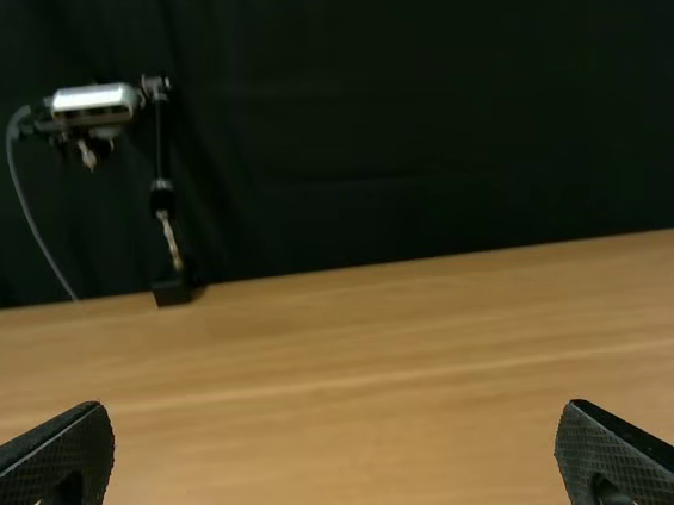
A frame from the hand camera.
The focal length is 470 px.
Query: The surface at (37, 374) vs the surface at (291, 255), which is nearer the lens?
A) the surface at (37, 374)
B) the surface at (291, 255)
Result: A
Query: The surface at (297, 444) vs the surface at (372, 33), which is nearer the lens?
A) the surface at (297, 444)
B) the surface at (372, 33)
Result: A
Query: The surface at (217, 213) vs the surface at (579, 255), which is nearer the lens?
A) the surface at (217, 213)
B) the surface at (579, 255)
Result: B
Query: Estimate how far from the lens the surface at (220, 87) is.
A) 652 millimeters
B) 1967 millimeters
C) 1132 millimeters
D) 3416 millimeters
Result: A
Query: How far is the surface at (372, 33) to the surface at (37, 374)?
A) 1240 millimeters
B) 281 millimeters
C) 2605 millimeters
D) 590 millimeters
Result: D
